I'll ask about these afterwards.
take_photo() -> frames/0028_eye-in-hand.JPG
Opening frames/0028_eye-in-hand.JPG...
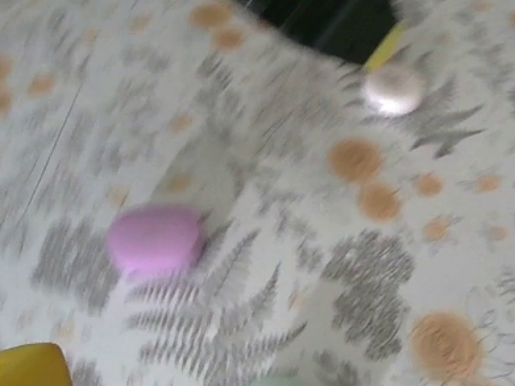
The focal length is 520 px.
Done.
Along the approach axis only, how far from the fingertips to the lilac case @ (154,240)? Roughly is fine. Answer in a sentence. The along-axis distance from the fingertips to the lilac case @ (154,240) works out to 20 cm.
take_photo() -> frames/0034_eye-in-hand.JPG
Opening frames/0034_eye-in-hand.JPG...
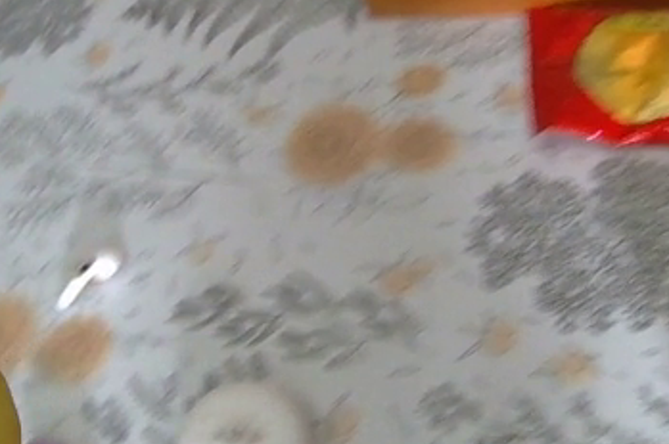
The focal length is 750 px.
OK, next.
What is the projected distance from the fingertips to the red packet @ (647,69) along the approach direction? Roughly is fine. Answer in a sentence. The gripper's remaining advance to be level with the red packet @ (647,69) is 24 cm.
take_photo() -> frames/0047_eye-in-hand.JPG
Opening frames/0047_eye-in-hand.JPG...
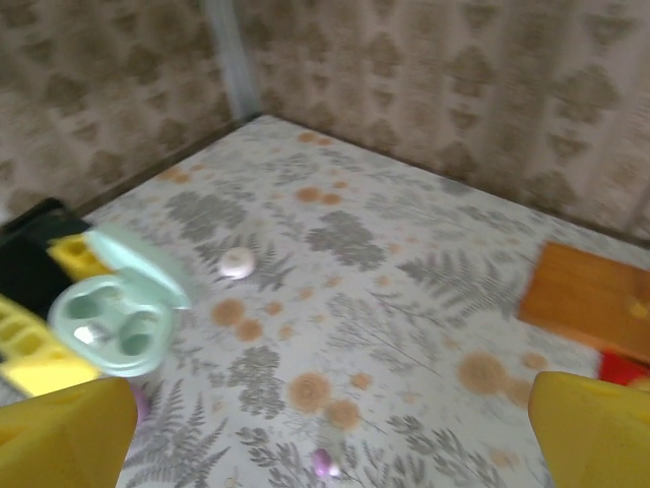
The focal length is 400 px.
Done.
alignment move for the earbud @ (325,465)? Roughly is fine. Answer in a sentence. The alignment correction needed for the earbud @ (325,465) in the gripper frame is 0 cm to the left and 24 cm down.
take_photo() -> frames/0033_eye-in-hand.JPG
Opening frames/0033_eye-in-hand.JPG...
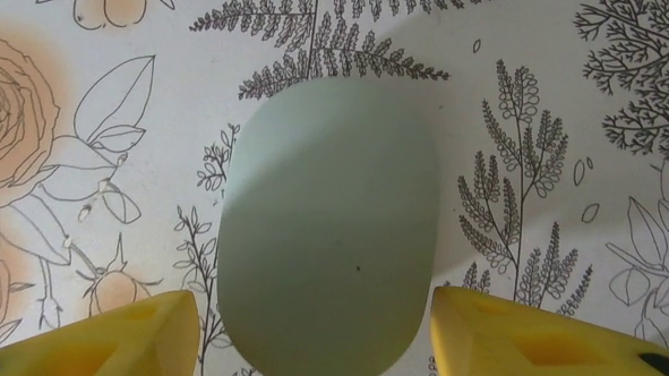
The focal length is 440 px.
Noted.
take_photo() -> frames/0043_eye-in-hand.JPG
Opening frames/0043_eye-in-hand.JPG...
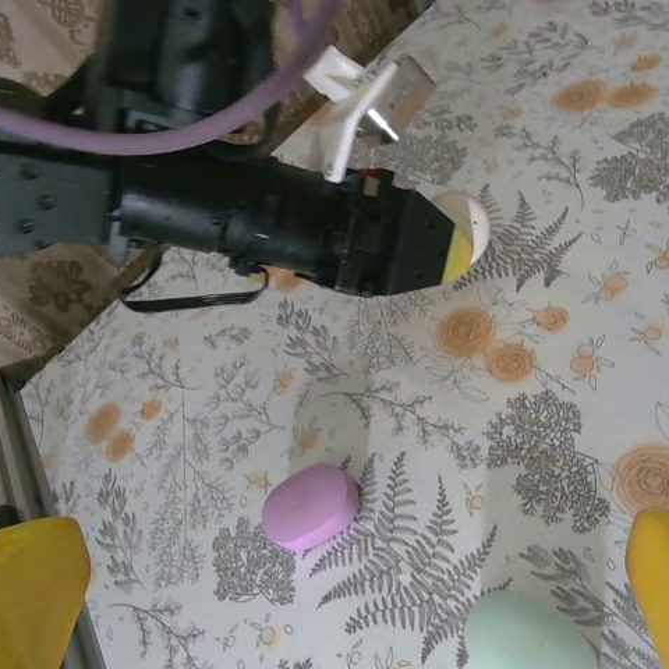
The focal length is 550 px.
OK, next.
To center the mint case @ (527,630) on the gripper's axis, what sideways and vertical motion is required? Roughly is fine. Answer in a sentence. To center the mint case @ (527,630) on the tool axis, the gripper moves 8 cm to the right and 15 cm down.
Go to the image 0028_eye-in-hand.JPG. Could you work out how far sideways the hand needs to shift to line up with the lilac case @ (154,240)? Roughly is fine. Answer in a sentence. The lateral offset of the lilac case @ (154,240) from the gripper fingertips is 10 cm to the left.
